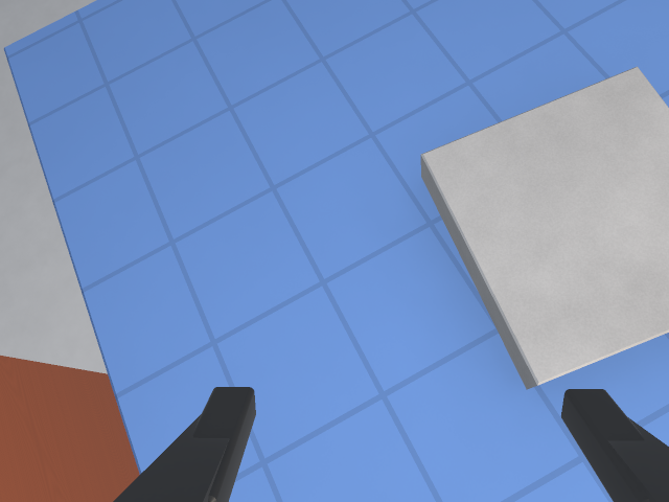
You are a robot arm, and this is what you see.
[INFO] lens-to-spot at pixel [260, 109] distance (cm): 26.0
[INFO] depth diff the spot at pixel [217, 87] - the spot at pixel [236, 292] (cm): 4.1
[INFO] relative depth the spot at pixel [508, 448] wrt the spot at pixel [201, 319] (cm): -3.9
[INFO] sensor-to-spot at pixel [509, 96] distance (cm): 23.8
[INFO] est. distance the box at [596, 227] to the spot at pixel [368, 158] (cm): 10.5
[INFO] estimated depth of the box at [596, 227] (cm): 18.8
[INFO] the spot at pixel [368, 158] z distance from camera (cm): 23.9
